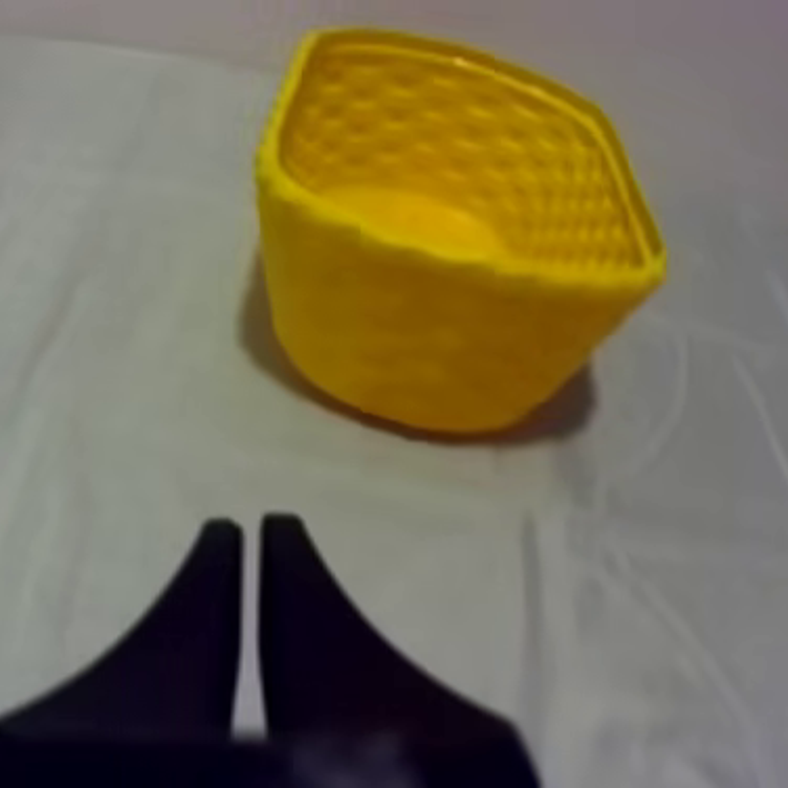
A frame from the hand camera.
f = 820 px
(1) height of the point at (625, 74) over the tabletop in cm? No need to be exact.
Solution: It's 7 centimetres up.
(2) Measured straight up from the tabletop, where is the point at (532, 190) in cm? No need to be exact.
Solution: Its height is 4 centimetres.
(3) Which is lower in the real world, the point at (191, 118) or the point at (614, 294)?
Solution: The point at (191, 118) is lower.
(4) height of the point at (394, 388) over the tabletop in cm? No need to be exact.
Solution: It's 3 centimetres up.
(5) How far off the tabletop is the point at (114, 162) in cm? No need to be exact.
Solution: Its height is 0 centimetres.
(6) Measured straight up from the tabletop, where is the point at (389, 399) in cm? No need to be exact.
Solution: It's 2 centimetres up.
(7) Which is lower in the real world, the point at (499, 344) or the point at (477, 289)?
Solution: It's the point at (499, 344).
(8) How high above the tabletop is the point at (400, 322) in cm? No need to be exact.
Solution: Its height is 7 centimetres.
